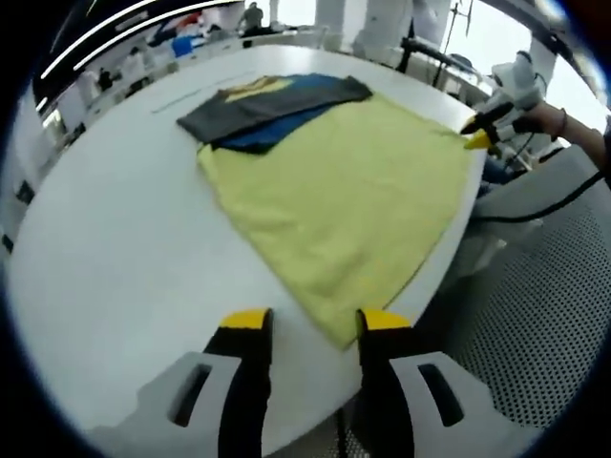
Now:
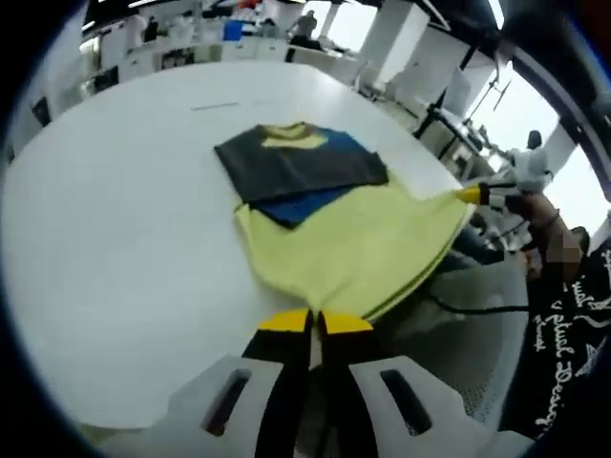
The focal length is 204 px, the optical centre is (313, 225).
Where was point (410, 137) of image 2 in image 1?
[393, 71]
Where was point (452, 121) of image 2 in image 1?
[431, 46]
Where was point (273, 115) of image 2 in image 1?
[234, 81]
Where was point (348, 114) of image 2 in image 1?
[318, 62]
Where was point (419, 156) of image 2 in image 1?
[408, 82]
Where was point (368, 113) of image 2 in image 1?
[339, 61]
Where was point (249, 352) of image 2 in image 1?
on the gripper
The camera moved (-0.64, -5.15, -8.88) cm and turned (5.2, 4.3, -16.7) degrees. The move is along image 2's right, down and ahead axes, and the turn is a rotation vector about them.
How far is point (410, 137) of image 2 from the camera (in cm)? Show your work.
Same point in image 1: (393, 71)
Lens distortion: too large to triangulate
Depth ≈ 66.0 cm
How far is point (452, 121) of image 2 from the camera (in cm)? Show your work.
Same point in image 1: (431, 46)
Lens distortion: too large to triangulate
Depth ≈ 61.9 cm
